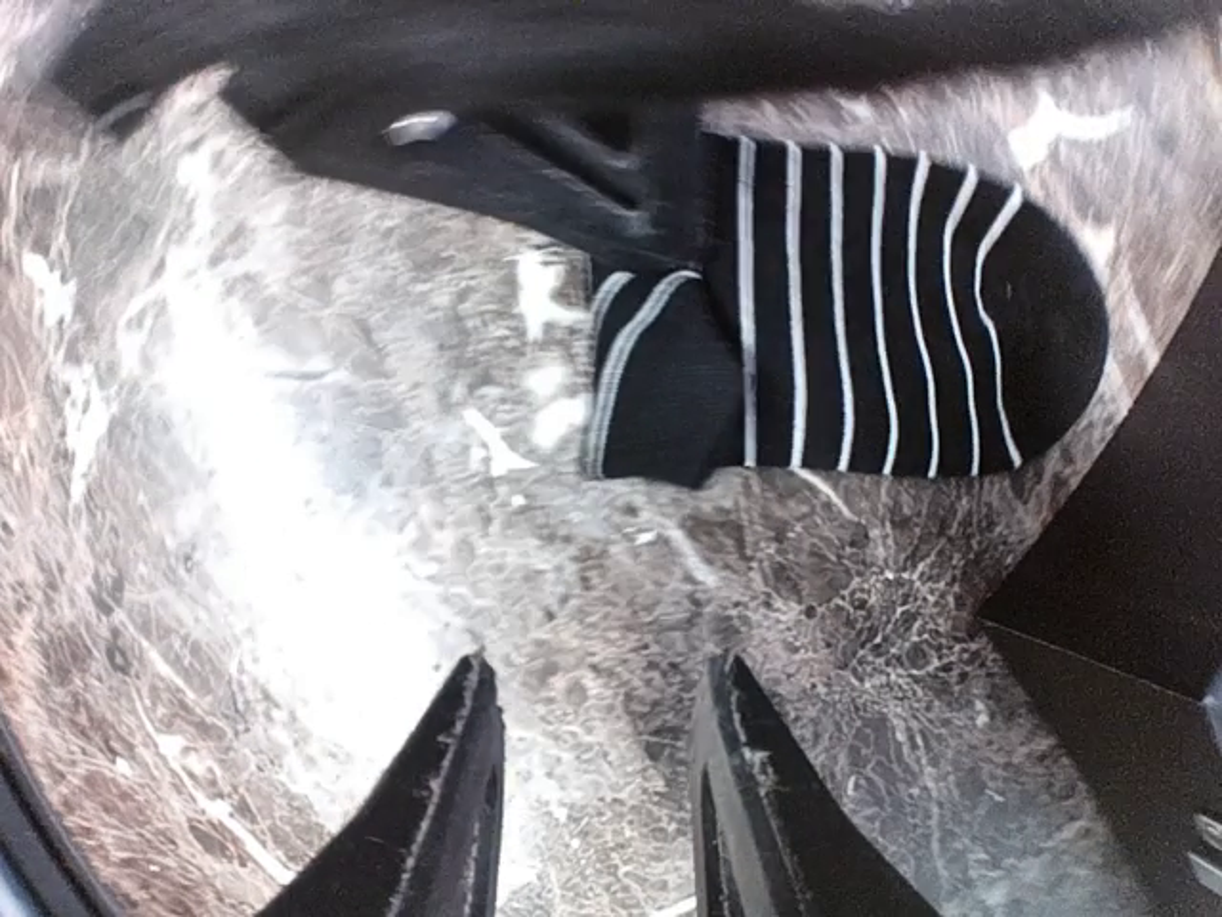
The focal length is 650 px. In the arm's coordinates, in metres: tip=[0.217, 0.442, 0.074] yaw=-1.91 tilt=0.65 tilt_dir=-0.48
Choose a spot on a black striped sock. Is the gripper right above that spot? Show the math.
Black striped sock: at (888, 316)
Spot straight below the gripper: (572, 608)
Offset right in the picture ≈ 0.073 m
Offset up in the picture ≈ 0.066 m
Picture right, in the arm's axes = (cos(yaw), sin(yaw)) = (cos(-1.91), sin(-1.91)) = (-0.333, -0.943)
Picture up, in the arm's axes = (-sin(yaw), cos(yaw)) = (0.943, -0.333)
Move = offset right × picture right + offset up × picture up = 0.073 × (-0.333, -0.943) + 0.066 × (0.943, -0.333) = (0.038, -0.091) m
New position = tip + move = (0.217, 0.442) + (0.038, -0.091) = (0.255, 0.351) m
Distance to move = √(0.038² + (-0.091)²) = 0.099 m
Lined up (within 0.02 m)? 0.099 ≥ 0.02, so no
